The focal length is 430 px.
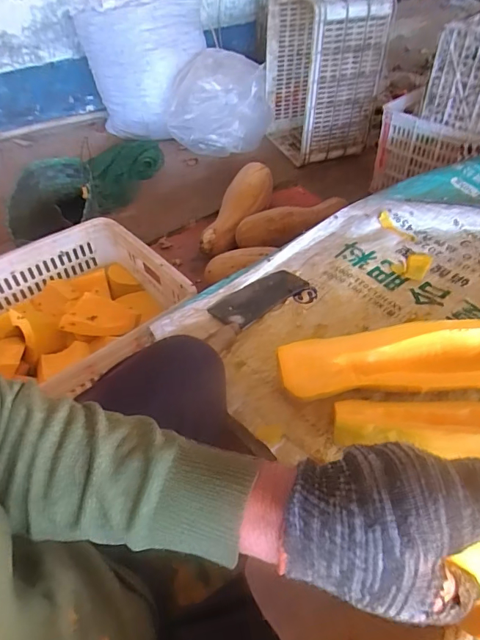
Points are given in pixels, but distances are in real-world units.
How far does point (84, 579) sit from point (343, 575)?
0.19m

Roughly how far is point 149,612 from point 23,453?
169 millimetres

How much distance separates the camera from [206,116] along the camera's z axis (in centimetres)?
154.5

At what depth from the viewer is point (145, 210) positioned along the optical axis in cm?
141.2

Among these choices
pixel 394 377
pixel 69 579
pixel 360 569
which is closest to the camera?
pixel 360 569

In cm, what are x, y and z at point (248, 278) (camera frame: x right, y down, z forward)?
(1.5, -7.3, 76.0)

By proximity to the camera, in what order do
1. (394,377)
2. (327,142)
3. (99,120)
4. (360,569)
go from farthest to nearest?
(99,120), (327,142), (394,377), (360,569)

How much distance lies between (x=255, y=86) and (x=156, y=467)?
1.75 m

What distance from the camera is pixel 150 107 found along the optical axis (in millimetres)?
1649

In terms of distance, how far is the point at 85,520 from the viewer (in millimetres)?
255

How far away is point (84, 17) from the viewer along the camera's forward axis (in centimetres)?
153.6

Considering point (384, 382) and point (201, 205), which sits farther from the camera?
point (201, 205)

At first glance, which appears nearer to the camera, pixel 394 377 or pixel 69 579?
pixel 69 579

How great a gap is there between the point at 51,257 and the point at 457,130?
1.17 metres

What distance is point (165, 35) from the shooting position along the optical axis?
155.7 cm

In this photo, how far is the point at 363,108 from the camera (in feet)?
5.20

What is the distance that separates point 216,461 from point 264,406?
0.31m

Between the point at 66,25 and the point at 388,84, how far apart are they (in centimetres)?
164.5

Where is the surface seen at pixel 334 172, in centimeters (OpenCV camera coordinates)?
(36.2, -56.5, 166.3)

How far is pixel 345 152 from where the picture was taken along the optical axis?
1682mm

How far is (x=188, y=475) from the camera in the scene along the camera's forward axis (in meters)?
0.25

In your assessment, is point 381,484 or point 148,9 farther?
point 148,9

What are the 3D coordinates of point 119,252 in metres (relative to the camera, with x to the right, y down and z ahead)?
(-0.264, -0.147, 0.949)
